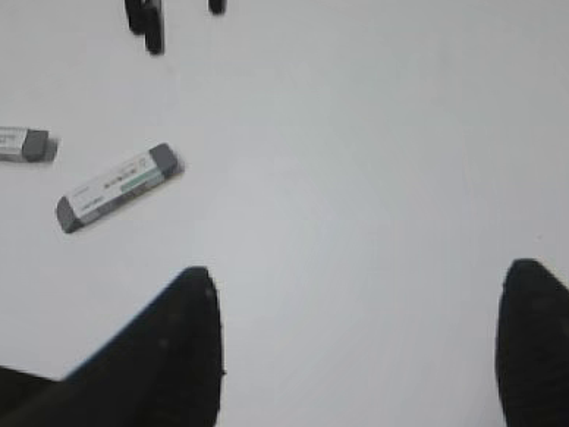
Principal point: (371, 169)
Using the camera's axis convention (x right, y down, z forward), give the vector in m that goes from the gripper's fingertips to the eraser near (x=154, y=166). Answer: (-0.104, -0.027, 0.228)
